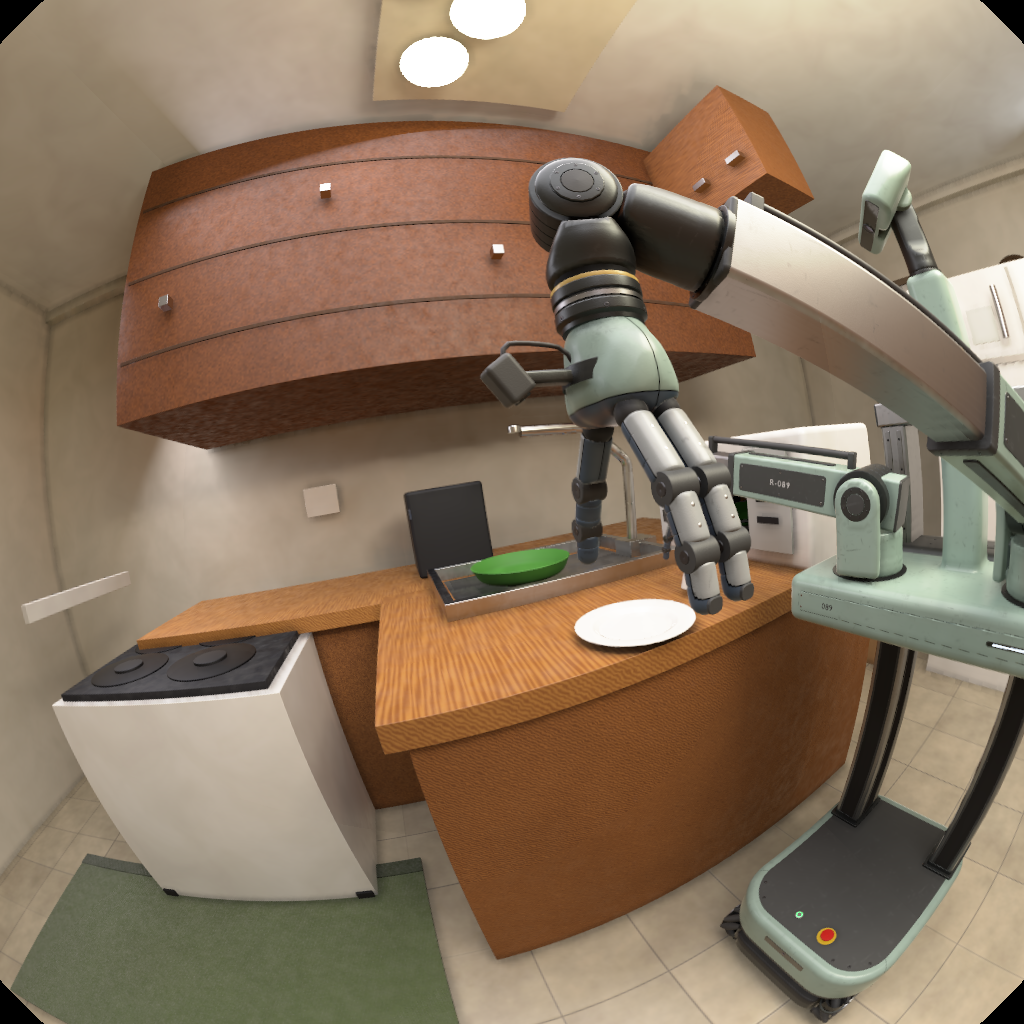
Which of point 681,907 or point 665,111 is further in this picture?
point 665,111

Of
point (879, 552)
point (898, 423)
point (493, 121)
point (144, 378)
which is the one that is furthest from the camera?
point (493, 121)

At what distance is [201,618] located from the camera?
4.509 ft

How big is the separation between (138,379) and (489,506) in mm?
1838

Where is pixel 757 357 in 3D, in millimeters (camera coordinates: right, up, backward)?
(2059, 1296, -2927)

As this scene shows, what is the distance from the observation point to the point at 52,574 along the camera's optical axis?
57.44 inches

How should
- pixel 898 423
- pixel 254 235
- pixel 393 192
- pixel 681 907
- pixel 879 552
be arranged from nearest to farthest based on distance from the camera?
pixel 879 552
pixel 898 423
pixel 681 907
pixel 254 235
pixel 393 192

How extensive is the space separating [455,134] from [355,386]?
1.241m

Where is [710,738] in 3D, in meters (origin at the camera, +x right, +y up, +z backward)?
(0.465, -0.530, -0.804)

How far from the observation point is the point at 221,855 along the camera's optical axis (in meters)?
0.779

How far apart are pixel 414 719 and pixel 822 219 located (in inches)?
156.26

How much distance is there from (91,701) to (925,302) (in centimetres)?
214.4

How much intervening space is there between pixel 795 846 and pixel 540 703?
876 mm

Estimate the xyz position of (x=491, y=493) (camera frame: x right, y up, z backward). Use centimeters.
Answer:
(-11.4, 10.3, -233.1)

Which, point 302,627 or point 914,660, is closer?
point 914,660

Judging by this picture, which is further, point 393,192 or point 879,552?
point 393,192

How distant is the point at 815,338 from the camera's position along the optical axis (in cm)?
22.4

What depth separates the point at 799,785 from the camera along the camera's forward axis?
0.971 m

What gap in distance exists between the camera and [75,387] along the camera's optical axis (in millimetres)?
1521

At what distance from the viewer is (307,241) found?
1173 mm

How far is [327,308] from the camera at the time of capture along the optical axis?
1.217 m

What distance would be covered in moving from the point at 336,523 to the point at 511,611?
4.530ft

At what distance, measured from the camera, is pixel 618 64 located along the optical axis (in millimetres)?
994
